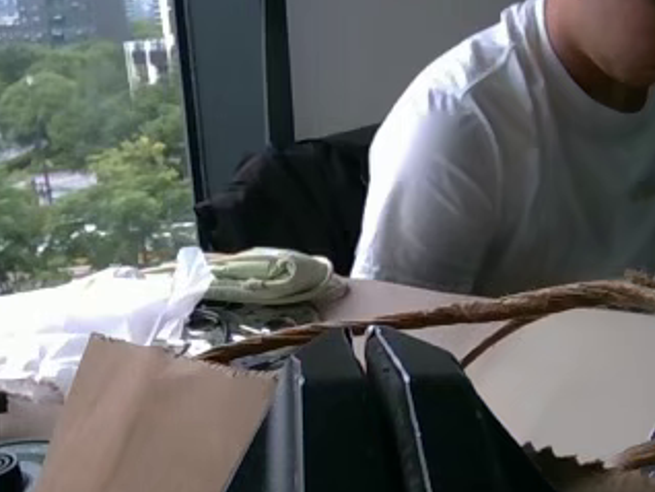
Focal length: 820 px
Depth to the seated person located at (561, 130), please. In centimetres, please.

86.0 centimeters

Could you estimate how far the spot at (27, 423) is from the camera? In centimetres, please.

53.9 centimeters

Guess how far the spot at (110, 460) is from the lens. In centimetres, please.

11.8 centimeters

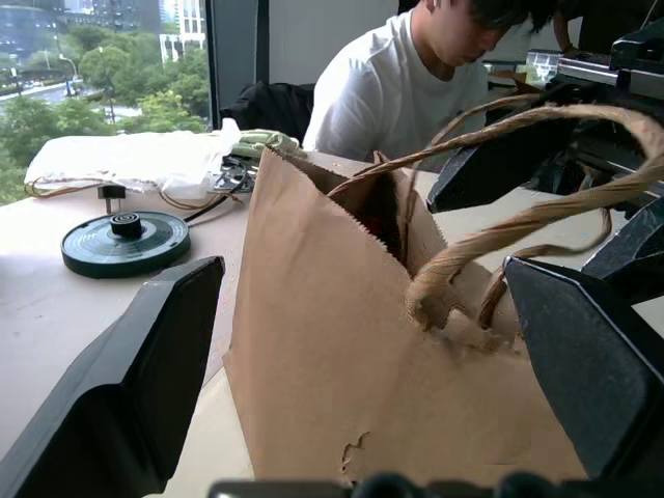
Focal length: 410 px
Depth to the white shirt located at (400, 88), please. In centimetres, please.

82.8 centimeters

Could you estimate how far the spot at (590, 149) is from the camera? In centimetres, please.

16.5 centimeters

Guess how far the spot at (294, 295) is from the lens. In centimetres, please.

16.0 centimeters

